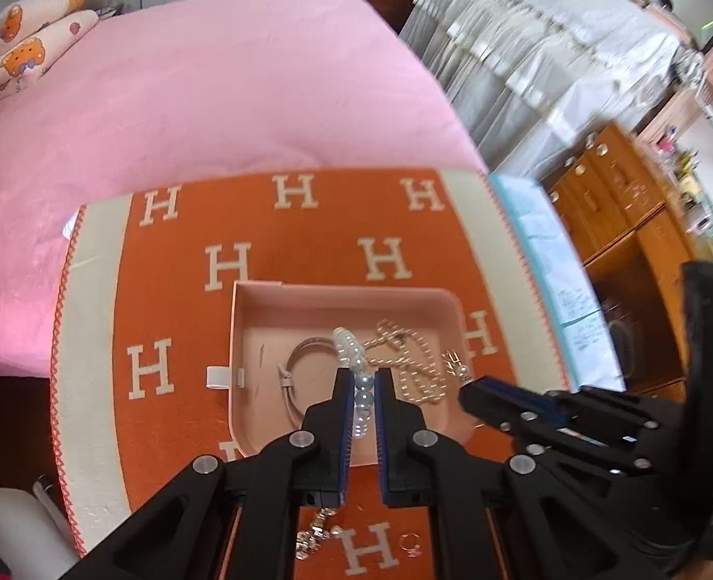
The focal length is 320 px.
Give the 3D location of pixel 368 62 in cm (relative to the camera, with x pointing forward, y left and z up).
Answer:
(85.7, -3.3, 75.0)

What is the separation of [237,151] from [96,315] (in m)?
0.444

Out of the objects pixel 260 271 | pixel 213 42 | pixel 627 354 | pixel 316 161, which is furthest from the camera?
pixel 627 354

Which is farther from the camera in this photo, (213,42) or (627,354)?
(627,354)

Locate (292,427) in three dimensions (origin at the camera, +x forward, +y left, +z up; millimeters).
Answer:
(255, 57, -119)

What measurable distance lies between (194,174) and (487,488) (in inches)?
25.06

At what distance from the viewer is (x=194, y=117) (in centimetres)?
59.6

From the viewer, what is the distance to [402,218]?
386 millimetres

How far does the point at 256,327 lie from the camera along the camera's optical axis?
28.8cm

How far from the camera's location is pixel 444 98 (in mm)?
842

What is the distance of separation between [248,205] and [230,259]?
2.90 inches

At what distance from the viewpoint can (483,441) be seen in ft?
0.929

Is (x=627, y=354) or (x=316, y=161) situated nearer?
(x=316, y=161)

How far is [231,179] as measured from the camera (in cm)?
35.9

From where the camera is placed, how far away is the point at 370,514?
23.6 centimetres

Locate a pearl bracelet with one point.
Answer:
(352, 354)

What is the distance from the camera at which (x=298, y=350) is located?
288mm

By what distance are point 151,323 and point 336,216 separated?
237 millimetres
